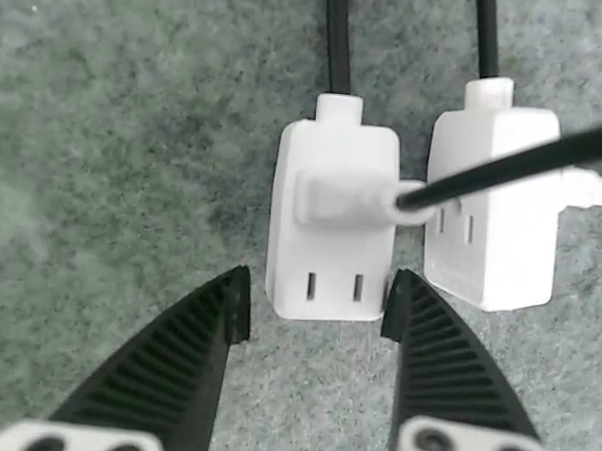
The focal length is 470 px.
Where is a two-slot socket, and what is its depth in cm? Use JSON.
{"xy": [311, 276], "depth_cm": 12.5}
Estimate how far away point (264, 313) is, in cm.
14.4
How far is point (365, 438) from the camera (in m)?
0.16
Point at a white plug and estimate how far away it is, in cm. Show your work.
Pixel: (337, 186)
Edge pixels: (342, 319), (362, 100)
Span in pixels = sqrt((362 - 342)^2 + (319 - 100)^2) = 220 px
True span ≈ 5.7 cm
Distance from the camera = focal length * true span / span in pixels = 470 * 5.7 / 220 = 12.2 cm
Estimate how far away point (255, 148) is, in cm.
13.1
